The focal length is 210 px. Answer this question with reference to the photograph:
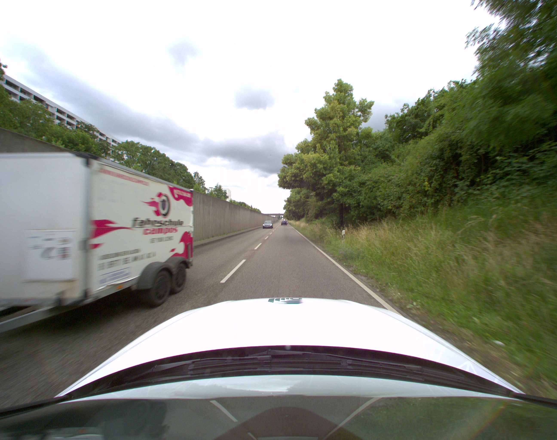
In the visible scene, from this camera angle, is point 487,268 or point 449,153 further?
point 449,153

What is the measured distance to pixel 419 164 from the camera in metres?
9.09

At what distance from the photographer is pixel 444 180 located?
7838mm

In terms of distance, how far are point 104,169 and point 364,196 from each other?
37.6 feet

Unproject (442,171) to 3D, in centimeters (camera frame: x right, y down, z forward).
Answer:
(637, -186, 830)

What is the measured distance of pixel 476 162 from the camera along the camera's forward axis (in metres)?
7.42

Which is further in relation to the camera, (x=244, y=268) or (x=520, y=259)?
(x=244, y=268)

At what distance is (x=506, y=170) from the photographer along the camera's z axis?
6.11 m

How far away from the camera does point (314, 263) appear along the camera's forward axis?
7.38 metres

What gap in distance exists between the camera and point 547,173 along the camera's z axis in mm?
5616

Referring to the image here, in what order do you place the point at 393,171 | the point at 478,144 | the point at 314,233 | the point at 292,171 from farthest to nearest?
the point at 314,233 → the point at 292,171 → the point at 393,171 → the point at 478,144

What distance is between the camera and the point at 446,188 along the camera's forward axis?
8.41 meters

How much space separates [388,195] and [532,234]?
247 inches

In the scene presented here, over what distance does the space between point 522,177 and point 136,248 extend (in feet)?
32.8

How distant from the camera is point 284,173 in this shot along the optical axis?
1591 cm

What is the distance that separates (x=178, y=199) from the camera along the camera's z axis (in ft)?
16.2

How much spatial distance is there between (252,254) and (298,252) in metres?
2.14

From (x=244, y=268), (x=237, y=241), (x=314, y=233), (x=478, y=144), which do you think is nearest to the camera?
(x=478, y=144)

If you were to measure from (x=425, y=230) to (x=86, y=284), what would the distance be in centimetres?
800

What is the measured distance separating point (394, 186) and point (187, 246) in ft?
29.9

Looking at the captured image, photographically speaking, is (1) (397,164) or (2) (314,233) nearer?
(1) (397,164)

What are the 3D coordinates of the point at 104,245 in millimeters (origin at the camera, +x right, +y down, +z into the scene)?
(-2917, 435, 3409)

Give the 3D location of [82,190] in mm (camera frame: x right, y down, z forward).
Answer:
(-3313, -473, 3460)
